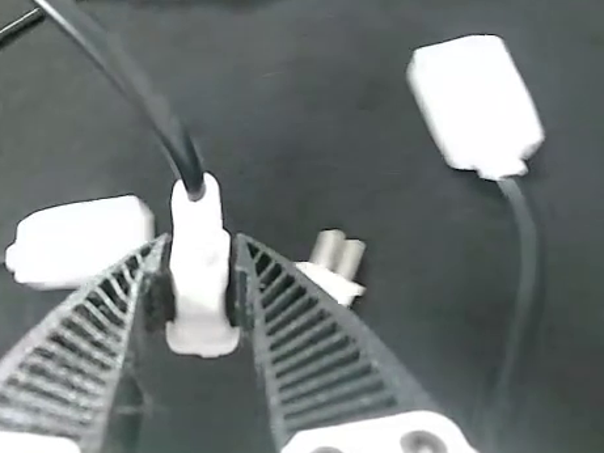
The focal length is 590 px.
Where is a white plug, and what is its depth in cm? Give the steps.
Pixel: (201, 270)
Opposite edges: (169, 265), (229, 265)
Span in the image = 229 - 169 = 60 px
True span ~ 1.3 cm
Depth = focal length * true span / span in the image = 590 * 1.3 / 60 = 12.8 cm
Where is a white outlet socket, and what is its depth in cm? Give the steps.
Pixel: (75, 240)
Opposite edges: (4, 257), (154, 230)
Span in the image = sqrt((154 - 4)**2 + (257 - 230)**2) = 152 px
True span ~ 6.4 cm
Depth = focal length * true span / span in the image = 590 * 6.4 / 152 = 24.8 cm
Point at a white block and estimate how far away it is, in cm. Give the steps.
Pixel: (474, 104)
Opposite edges: (447, 41), (509, 177)
Span in the image = sqrt((509 - 447)**2 + (177 - 41)**2) = 149 px
True span ~ 6.1 cm
Depth = focal length * true span / span in the image = 590 * 6.1 / 149 = 24.2 cm
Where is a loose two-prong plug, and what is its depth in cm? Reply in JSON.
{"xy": [338, 265], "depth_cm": 22.4}
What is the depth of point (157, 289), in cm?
12.2
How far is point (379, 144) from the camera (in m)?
0.24
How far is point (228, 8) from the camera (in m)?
0.28
